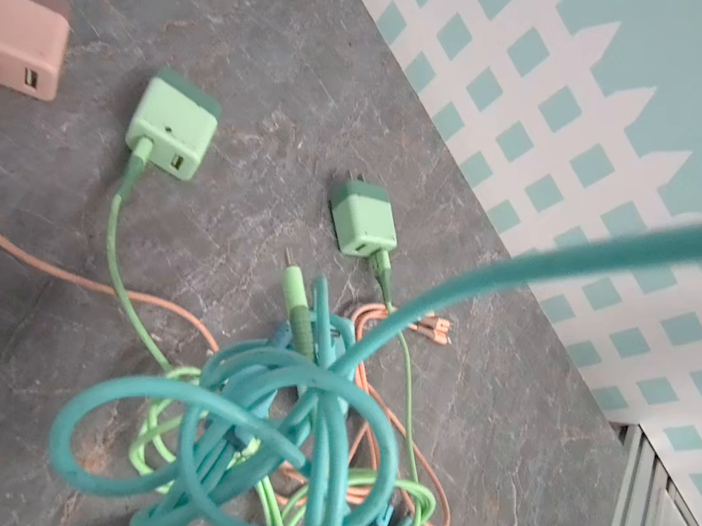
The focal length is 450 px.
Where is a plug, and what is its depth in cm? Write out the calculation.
Pixel: (175, 119)
Endpoints: (153, 162), (194, 86)
Apparent span = √((194 - 153)² + (162 - 86)²) = 86 px
Physical span ≈ 4.9 cm
Depth = focal length · physical span / apparent span = 450 · 4.9 / 86 = 25.6 cm
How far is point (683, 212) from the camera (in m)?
0.405
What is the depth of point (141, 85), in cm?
27.3
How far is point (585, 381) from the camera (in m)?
0.482
